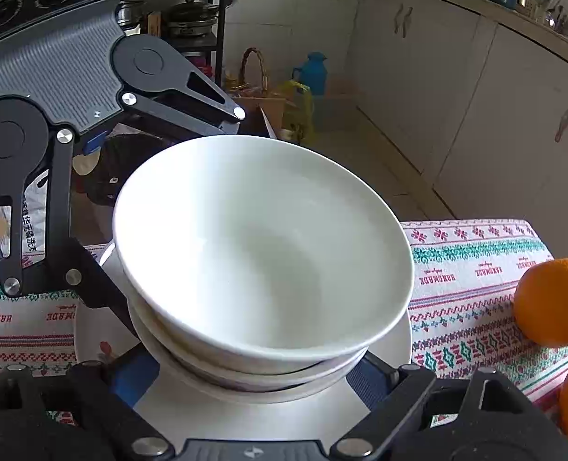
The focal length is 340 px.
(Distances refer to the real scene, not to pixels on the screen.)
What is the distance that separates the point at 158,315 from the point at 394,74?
1.511 meters

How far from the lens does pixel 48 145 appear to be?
12.4 centimetres

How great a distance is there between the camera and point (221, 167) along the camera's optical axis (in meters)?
0.140

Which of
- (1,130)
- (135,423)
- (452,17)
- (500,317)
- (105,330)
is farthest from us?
(452,17)

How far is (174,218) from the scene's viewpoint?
0.421 feet

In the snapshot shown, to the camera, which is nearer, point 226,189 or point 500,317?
point 226,189

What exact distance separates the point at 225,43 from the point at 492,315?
157.5 cm

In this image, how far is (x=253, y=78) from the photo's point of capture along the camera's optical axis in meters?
1.495

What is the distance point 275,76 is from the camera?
1.602 m

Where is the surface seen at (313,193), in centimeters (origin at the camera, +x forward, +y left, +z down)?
(15.1, -1.3, -1.6)

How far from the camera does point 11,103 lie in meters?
0.109

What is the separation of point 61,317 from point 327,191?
0.620 feet

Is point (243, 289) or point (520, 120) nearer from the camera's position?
point (243, 289)

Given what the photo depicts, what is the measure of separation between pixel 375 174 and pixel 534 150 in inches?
28.42

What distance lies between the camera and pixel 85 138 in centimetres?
13.7

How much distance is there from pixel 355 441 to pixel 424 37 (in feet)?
4.621

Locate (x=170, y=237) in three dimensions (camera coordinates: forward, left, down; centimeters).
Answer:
(12.8, 4.3, 0.2)

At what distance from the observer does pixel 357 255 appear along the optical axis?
13.8 cm

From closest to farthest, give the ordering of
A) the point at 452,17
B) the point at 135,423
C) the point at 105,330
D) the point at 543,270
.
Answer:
1. the point at 135,423
2. the point at 105,330
3. the point at 543,270
4. the point at 452,17

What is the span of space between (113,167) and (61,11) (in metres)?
0.906

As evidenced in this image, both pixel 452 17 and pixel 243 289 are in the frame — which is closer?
pixel 243 289

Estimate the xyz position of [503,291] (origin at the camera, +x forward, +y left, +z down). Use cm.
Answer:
(27.8, -20.9, 5.1)

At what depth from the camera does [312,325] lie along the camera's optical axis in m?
0.126
